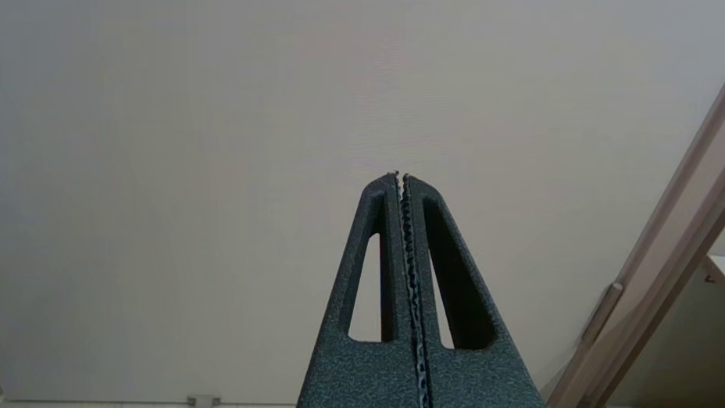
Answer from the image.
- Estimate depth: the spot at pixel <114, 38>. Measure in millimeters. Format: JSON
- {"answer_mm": 485}
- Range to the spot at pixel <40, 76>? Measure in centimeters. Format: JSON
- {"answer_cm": 50.5}
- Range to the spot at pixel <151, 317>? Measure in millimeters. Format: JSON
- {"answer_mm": 705}
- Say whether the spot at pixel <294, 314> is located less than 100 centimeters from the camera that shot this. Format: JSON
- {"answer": true}
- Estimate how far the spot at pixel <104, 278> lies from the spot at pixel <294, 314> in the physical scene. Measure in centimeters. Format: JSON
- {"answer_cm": 26.1}
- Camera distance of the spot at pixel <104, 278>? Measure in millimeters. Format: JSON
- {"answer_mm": 662}
